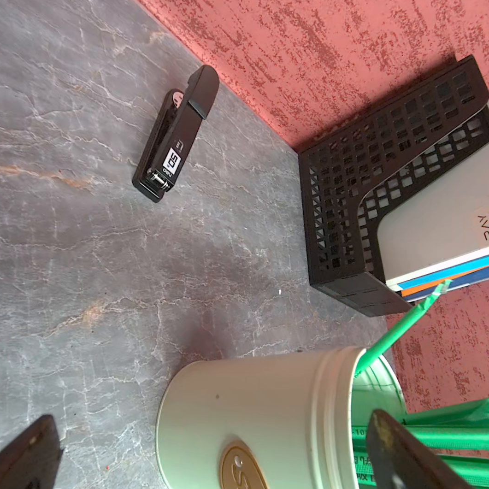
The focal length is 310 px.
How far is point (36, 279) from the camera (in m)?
0.213
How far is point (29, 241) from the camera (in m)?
0.216
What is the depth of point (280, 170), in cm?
53.4
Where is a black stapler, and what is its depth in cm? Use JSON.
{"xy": [186, 107], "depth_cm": 30.7}
